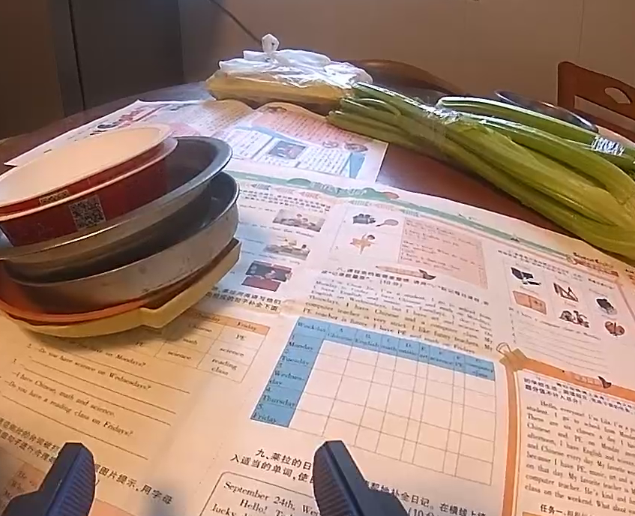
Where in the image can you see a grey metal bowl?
[190,175]

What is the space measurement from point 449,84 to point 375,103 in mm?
886

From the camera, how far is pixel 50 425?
0.160 meters

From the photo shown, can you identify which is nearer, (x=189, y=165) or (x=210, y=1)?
(x=189, y=165)

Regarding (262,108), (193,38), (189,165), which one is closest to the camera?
(189,165)

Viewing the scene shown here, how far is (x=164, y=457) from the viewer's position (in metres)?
0.158

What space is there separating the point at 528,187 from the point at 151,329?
0.360 metres

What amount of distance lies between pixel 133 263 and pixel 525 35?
4.769 ft

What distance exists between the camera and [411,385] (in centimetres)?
20.4

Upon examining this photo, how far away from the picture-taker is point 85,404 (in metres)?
0.173

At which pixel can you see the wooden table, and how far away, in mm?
(429, 171), 457 mm

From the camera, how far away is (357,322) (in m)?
0.240

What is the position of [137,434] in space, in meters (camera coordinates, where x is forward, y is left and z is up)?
(0.164, 0.071, -0.070)

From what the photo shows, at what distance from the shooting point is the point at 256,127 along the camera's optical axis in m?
0.502

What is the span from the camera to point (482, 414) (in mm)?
194

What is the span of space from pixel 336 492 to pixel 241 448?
0.265ft

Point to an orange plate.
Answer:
(3, 295)

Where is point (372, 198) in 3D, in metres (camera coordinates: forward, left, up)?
(0.371, -0.046, 0.048)

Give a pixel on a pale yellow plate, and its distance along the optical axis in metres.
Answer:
[183,303], 0.207 metres

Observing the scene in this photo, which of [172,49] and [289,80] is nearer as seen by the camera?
[289,80]

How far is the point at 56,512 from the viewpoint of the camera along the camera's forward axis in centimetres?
7.1
